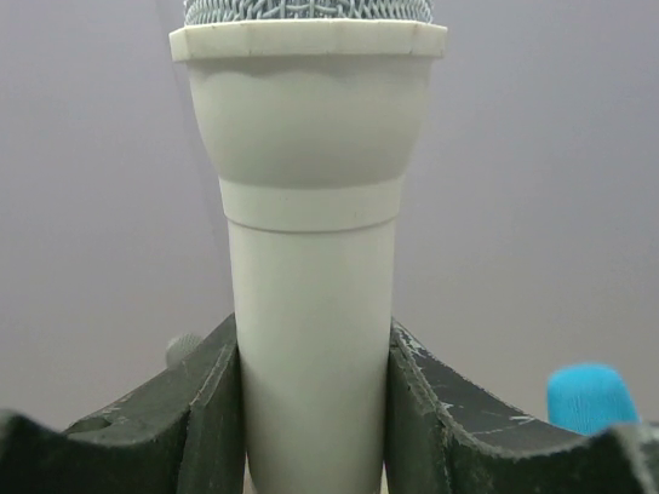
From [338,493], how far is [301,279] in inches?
1.97

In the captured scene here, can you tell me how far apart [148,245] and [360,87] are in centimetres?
74.9

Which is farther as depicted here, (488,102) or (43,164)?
(43,164)

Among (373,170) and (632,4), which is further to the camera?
(632,4)

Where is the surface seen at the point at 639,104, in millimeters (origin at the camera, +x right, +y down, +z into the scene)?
(272, -125, 468)

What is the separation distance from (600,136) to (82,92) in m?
0.608

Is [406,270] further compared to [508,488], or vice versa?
[406,270]

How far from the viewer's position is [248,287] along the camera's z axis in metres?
0.100

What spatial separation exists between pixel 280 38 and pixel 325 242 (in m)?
0.034

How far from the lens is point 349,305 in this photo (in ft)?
0.322

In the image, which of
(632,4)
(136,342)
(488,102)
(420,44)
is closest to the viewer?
(420,44)

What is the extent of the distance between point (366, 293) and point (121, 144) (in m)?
0.713

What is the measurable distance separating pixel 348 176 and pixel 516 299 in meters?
0.566

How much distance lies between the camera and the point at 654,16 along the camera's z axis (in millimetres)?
441

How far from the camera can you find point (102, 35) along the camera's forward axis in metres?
0.692

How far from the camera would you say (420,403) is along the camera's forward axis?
0.085 meters

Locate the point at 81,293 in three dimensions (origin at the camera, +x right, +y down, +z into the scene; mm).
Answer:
(-333, 63, 696)

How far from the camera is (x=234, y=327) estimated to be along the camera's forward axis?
0.388 feet

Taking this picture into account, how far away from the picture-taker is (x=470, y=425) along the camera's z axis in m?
0.073

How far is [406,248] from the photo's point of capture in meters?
0.667

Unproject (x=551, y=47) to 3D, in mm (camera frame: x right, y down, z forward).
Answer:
(206, -184, 494)

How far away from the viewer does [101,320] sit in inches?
28.36

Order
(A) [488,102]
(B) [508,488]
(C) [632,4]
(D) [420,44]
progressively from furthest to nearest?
(A) [488,102] > (C) [632,4] > (D) [420,44] > (B) [508,488]
